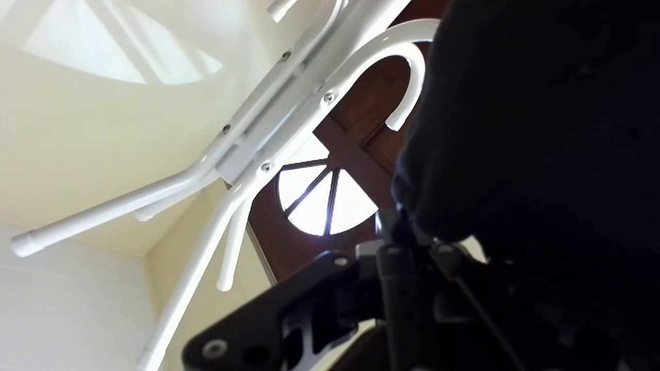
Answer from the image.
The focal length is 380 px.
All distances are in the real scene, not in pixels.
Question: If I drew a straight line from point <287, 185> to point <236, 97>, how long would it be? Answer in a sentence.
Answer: Between point <287, 185> and point <236, 97>, the distance is 0.47 meters.

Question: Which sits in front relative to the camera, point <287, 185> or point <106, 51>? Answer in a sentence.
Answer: Depth-wise, of point <287, 185> and point <106, 51>, the nearer is point <106, 51>.

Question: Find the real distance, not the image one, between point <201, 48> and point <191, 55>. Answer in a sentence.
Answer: distance from point <201, 48> to point <191, 55> is roughly 0.05 meters

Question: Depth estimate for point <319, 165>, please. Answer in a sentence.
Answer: Point <319, 165> is at a depth of 1.65 meters.

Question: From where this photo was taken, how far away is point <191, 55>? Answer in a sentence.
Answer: The range from the camera to point <191, 55> is 1.54 meters.

